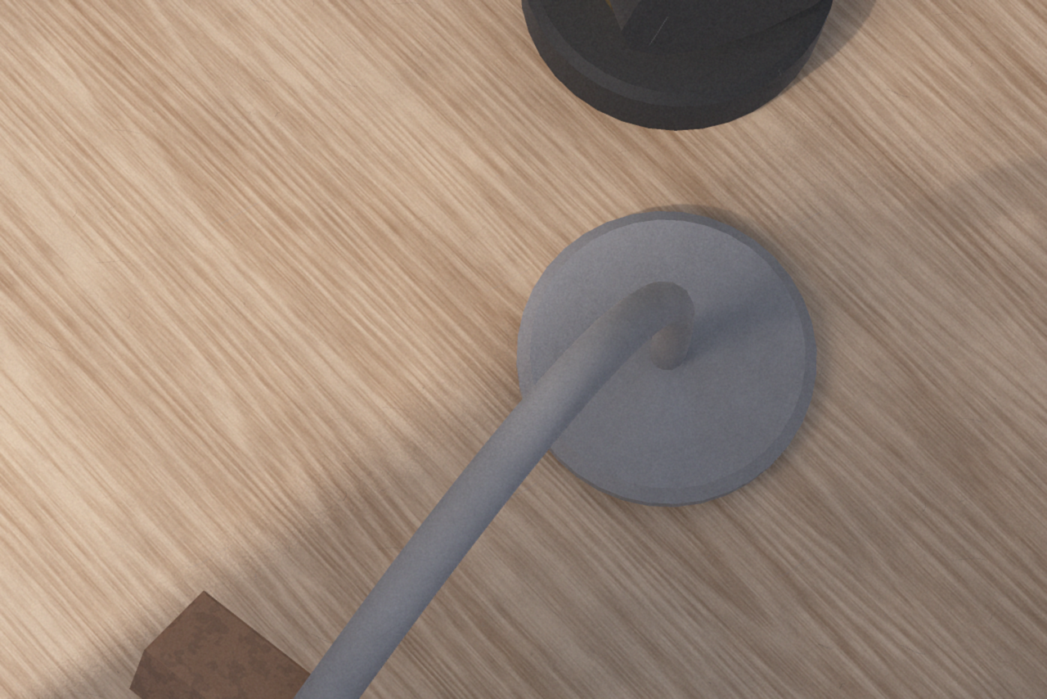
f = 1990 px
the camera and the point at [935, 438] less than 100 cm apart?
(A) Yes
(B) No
A
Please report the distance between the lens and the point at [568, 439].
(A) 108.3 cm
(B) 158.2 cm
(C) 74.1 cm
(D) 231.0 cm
C
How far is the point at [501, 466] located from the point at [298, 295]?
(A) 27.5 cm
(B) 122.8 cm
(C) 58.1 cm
A
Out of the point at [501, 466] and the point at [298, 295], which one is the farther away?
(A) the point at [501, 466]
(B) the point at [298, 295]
B
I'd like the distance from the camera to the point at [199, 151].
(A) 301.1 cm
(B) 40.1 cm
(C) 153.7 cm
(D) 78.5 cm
D
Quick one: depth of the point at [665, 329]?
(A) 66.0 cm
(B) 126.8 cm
A
